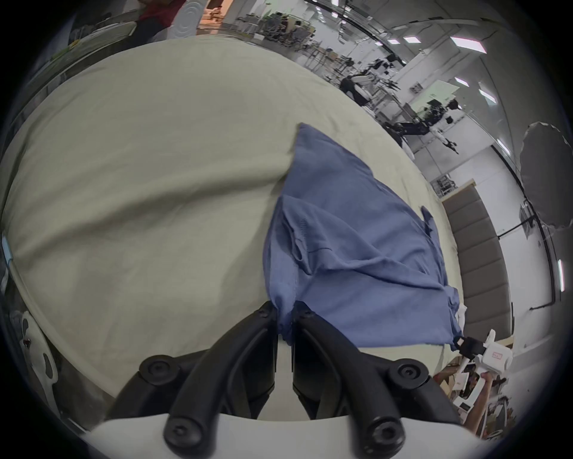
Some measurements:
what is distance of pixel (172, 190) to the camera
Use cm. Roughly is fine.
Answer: 12
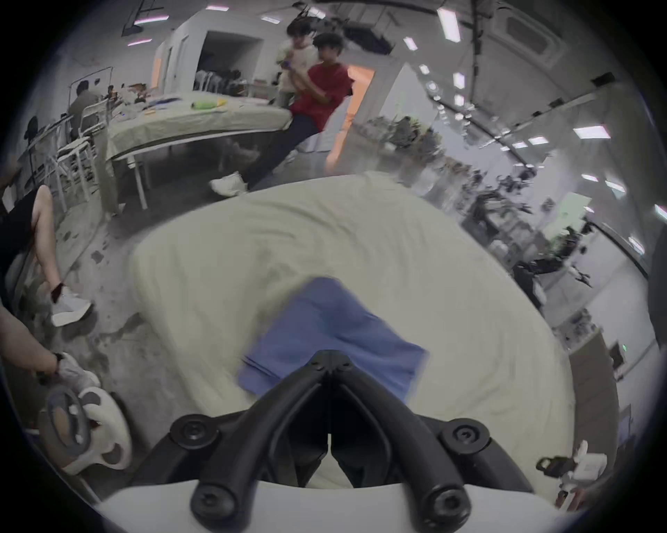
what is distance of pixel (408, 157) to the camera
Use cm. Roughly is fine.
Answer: 538
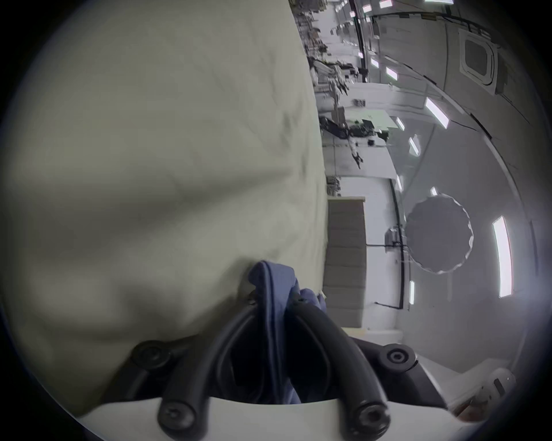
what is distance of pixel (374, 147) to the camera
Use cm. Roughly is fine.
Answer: 296
